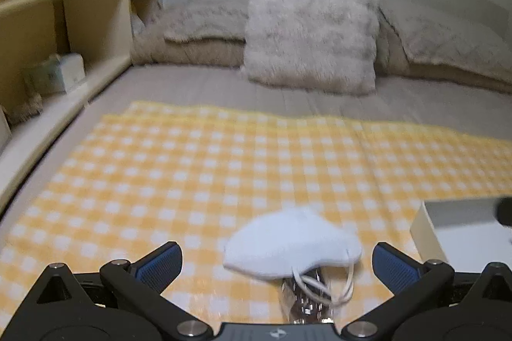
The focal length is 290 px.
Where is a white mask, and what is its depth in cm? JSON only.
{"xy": [281, 245], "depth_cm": 30.3}
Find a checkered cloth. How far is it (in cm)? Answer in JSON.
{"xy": [156, 175], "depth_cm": 39.6}
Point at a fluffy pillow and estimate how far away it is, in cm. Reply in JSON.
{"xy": [435, 37], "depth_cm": 79.7}
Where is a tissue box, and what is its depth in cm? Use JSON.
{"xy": [55, 75], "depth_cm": 51.0}
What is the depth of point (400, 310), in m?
0.066
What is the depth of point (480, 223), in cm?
36.1
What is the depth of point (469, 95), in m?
0.809
